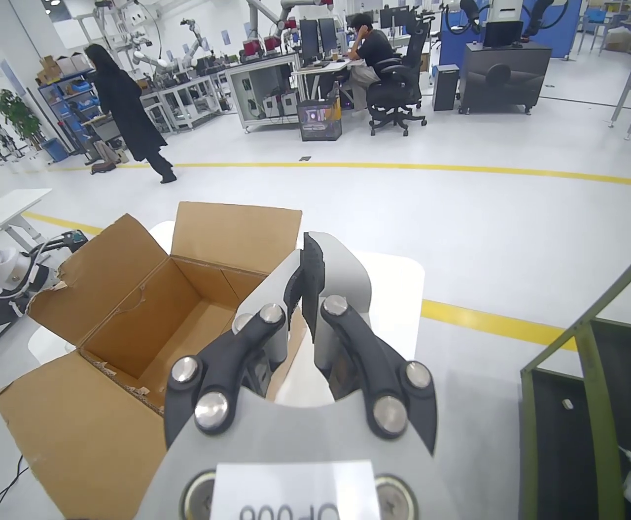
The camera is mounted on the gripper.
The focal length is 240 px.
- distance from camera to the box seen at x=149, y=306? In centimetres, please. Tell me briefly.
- Measured from the camera, the box seen at x=149, y=306 is 48.9 centimetres away.
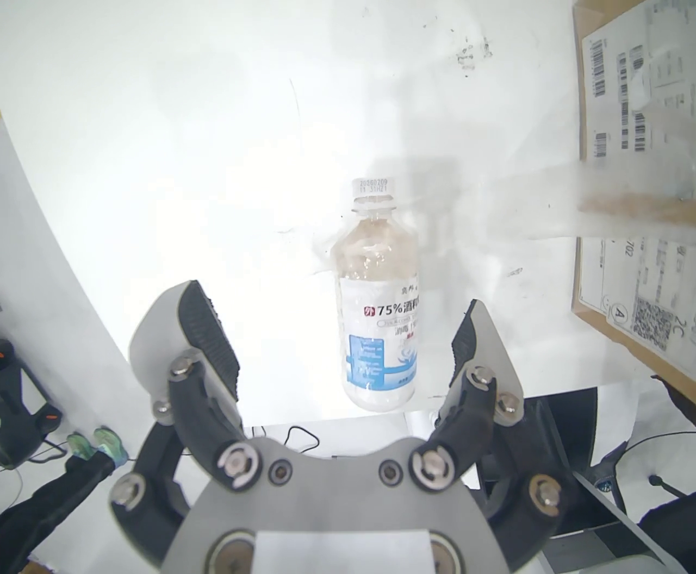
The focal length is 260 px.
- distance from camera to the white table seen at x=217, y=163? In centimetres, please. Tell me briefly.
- Measured from the camera, the white table seen at x=217, y=163 is 21.3 centimetres away.
